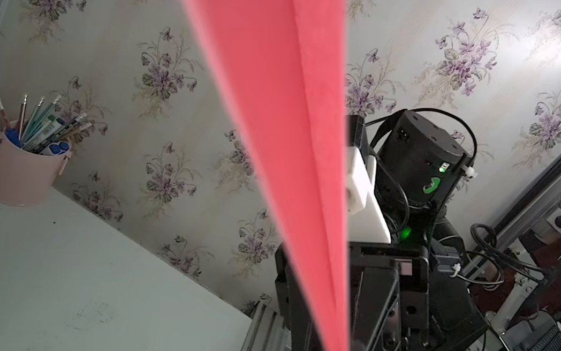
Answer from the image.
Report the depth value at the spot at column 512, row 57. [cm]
58.2 centimeters
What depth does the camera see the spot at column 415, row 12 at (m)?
0.602 meters
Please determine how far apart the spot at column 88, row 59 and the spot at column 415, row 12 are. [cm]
63.4 centimeters
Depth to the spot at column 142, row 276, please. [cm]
77.5 centimeters
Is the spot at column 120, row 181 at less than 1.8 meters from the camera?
yes
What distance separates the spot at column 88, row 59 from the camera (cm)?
77.5 centimeters
